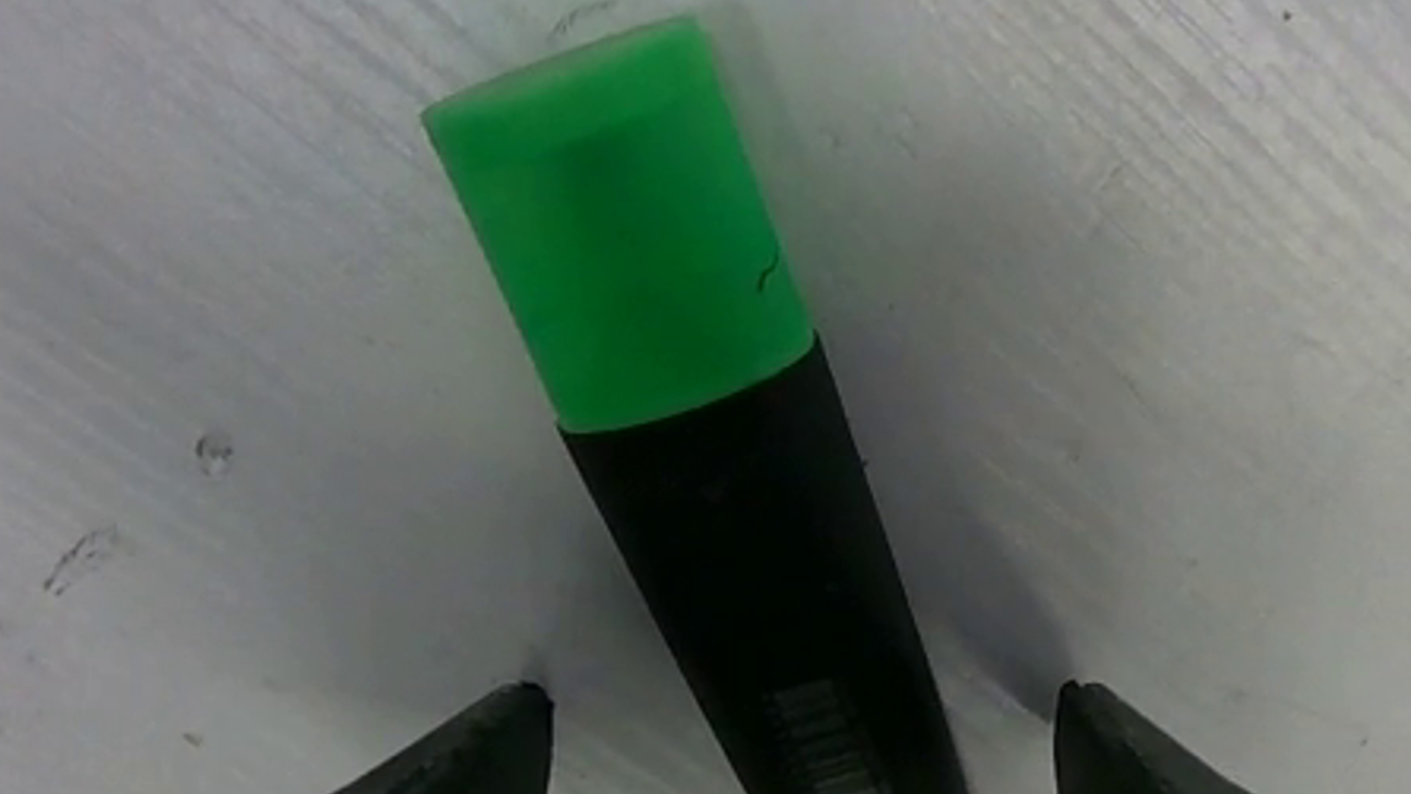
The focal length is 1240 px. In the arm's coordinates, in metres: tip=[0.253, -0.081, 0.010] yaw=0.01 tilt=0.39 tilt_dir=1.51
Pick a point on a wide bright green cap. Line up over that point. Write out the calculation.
Wide bright green cap: pixel (599, 175)
Spot straight below the gripper: (814, 719)
Offset right in the picture ≈ -0.018 m
Offset up in the picture ≈ 0.066 m
Picture right, in the arm's axes = (cos(yaw), sin(yaw)) = (cos(0.01), sin(0.01)) = (1.000, 0.010)
Picture up, in the arm's axes = (-sin(yaw), cos(yaw)) = (-0.010, 1.000)
Move = offset right * picture right + offset up * picture up = -0.018 * (1.000, 0.010) + 0.066 * (-0.010, 1.000) = (-0.019, 0.066) m
Target = tip + move = (0.253, -0.081) + (-0.019, 0.066) = (0.234, -0.015) m
Length of the move = sqrt((-0.019)^2 + 0.066^2) = 0.069 m
Lined up already (within 0.02 m)? 0.069 >= 0.02, so no
